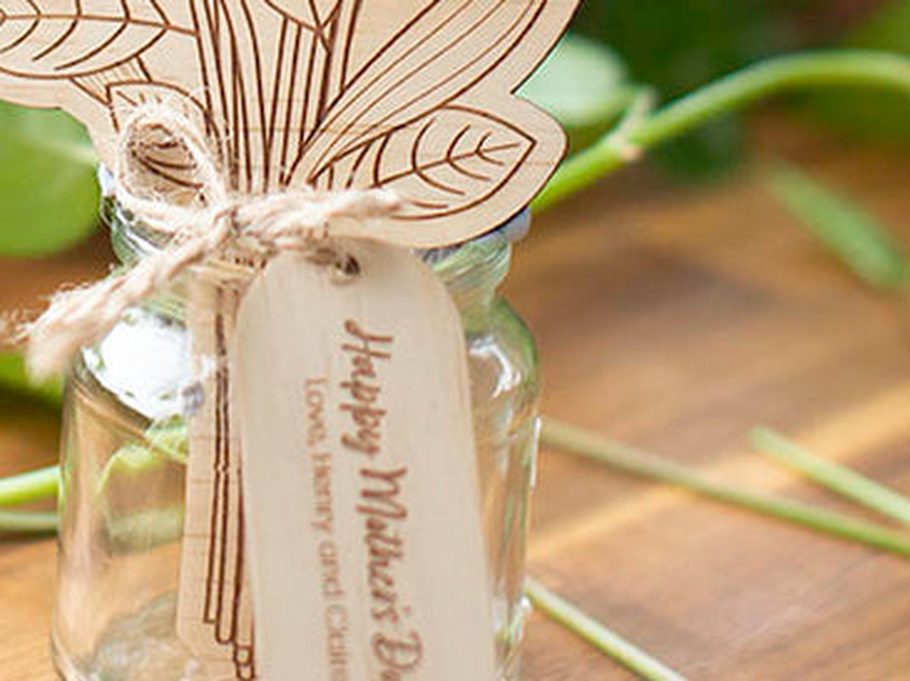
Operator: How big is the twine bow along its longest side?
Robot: 4.7 centimetres
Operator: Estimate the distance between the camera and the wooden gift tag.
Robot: 46.7 centimetres
